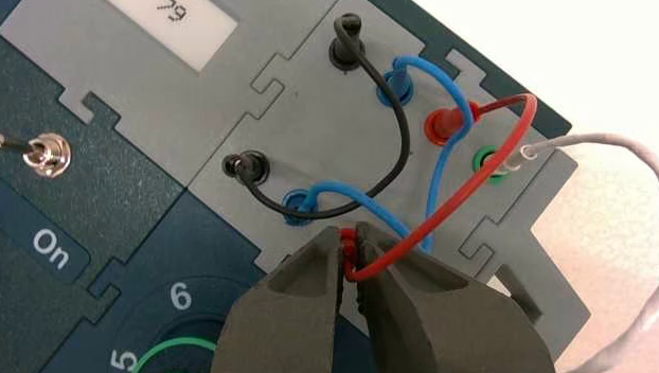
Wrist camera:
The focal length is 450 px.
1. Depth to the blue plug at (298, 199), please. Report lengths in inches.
The camera sees the blue plug at (298, 199) at a depth of 6.6 inches.
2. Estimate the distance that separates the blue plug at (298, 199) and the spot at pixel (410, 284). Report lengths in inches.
As the crow flies, the blue plug at (298, 199) to the spot at pixel (410, 284) is 3.1 inches.
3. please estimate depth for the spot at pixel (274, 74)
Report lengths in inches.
From where the picture was taken, the spot at pixel (274, 74) is about 6.6 inches away.
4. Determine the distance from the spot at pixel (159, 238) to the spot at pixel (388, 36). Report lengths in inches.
A string stretched from the spot at pixel (159, 238) to the spot at pixel (388, 36) would measure 4.5 inches.
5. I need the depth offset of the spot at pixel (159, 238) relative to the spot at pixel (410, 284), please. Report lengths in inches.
Measured from the camera, the spot at pixel (159, 238) sits behind the spot at pixel (410, 284) by 2.9 inches.
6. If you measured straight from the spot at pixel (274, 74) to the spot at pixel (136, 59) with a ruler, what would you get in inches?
The spot at pixel (274, 74) and the spot at pixel (136, 59) are 2.1 inches apart.
